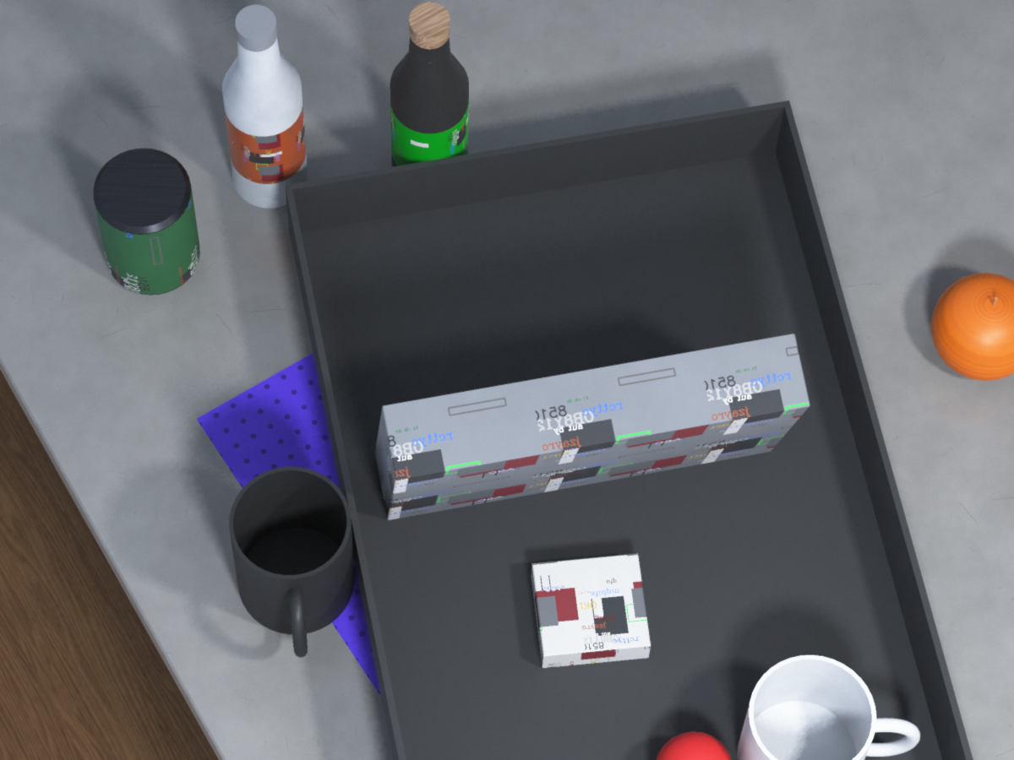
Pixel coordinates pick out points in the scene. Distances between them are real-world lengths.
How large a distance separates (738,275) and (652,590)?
27.6cm

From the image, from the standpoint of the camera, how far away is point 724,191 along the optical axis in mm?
2499

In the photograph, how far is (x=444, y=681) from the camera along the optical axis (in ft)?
7.606

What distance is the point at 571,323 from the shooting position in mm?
2446

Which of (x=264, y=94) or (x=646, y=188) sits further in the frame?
(x=646, y=188)

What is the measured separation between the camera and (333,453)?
2393 mm

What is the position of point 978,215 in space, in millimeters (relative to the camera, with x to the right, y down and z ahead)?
(376, -131, 2499)

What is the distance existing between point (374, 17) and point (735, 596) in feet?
1.898

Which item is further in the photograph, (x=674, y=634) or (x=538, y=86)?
(x=538, y=86)

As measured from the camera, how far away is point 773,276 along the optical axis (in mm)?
2468

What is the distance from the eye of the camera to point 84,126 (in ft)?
8.252

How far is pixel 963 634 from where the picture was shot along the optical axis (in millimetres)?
2346

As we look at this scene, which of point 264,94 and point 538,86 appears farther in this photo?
point 538,86

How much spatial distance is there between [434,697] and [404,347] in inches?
11.32

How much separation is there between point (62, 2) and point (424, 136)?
36.9 cm

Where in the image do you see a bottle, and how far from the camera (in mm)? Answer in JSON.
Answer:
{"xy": [428, 93], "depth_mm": 2349}

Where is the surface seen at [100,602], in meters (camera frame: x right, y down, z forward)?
(-0.409, 0.224, 3.154)

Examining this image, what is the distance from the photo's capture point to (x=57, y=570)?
316.8cm

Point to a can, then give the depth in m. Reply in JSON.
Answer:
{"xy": [147, 220], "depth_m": 2.356}
